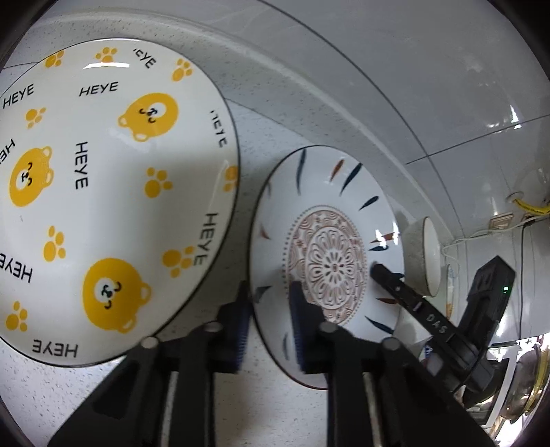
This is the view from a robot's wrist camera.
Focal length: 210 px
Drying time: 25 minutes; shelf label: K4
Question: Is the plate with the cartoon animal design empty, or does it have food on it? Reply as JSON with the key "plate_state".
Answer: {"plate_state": "empty"}

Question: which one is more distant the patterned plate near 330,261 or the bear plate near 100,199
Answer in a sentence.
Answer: For the patterned plate near 330,261 versus the bear plate near 100,199, the deeper object is the patterned plate.

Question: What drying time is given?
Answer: 25 minutes

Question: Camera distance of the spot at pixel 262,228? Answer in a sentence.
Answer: The spot at pixel 262,228 lies at roughly 5.1 in from the camera.

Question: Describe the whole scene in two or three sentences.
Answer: White plates with printed decoration are on a speckled pale surface, one with yellow cartoon animals and lettering and another with a round brown motif and feather shapes. Black gripper parts reach in from the bottom, and a black cylindrical device juts in from the right. Shiny tiles and some other kitchen items can be seen behind.

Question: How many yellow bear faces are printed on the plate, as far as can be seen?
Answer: Three bear faces

